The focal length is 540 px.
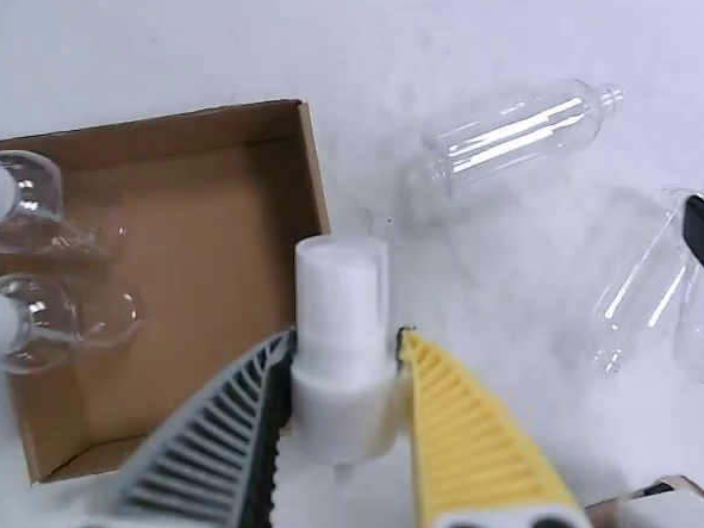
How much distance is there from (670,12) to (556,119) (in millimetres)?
91

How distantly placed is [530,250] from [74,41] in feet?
0.88

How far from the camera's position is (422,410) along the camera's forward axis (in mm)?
106

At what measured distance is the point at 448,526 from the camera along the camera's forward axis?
0.257 ft

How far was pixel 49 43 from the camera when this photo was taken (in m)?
0.28

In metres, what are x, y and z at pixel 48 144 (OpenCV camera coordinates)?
(-0.141, -0.055, 0.250)

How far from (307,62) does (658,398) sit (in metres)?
0.28

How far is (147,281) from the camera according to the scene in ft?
0.94

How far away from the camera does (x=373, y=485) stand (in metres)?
0.30

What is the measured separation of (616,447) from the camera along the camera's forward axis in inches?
12.60

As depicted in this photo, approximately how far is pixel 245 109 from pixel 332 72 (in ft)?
0.22

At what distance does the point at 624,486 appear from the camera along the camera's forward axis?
1.055 feet

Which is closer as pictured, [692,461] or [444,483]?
[444,483]

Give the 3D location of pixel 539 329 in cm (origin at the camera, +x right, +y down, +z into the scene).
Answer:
(10.6, 3.7, 30.9)

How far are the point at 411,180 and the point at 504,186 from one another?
2.07 inches

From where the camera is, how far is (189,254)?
0.29 m

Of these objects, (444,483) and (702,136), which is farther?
(702,136)

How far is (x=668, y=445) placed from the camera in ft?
1.06

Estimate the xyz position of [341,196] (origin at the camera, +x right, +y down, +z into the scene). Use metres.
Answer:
(-0.006, -0.037, 0.292)

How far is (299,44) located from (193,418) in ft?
0.78
